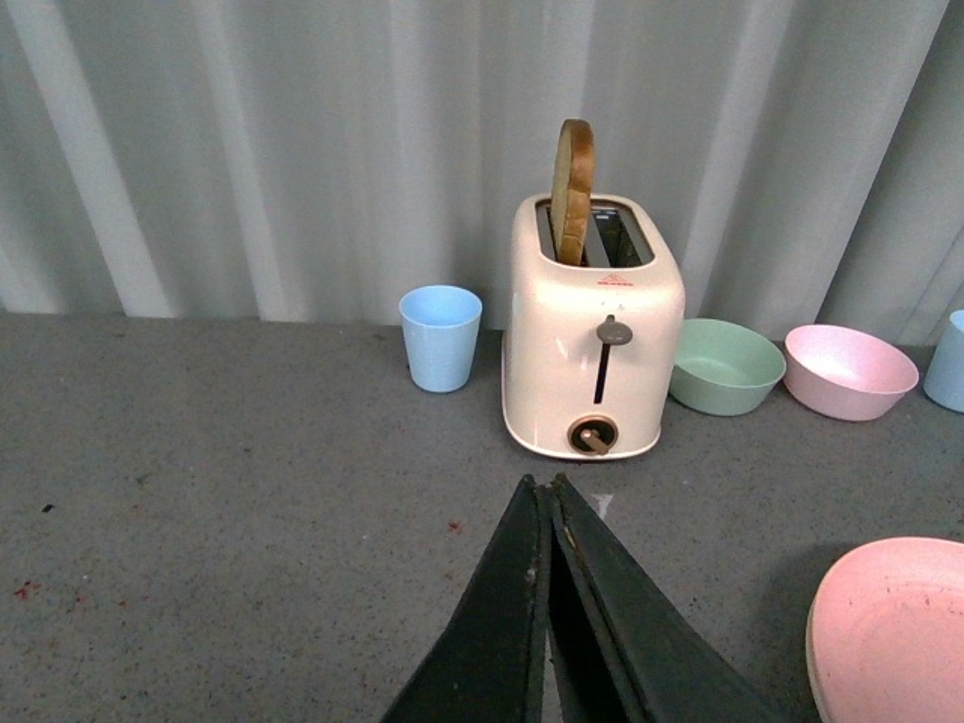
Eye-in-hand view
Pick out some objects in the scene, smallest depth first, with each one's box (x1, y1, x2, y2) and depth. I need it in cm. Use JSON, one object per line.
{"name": "pink plate", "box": [806, 538, 964, 723], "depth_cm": 37.4}
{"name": "cream toaster", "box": [502, 194, 684, 461], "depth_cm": 43.4}
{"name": "bread slice", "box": [550, 119, 595, 267], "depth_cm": 45.0}
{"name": "blue cup", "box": [923, 309, 964, 413], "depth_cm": 59.4}
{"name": "blue cup", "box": [399, 285, 482, 393], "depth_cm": 60.4}
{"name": "pink bowl", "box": [783, 324, 919, 422], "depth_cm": 63.0}
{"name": "green bowl", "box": [669, 319, 786, 416], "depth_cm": 63.6}

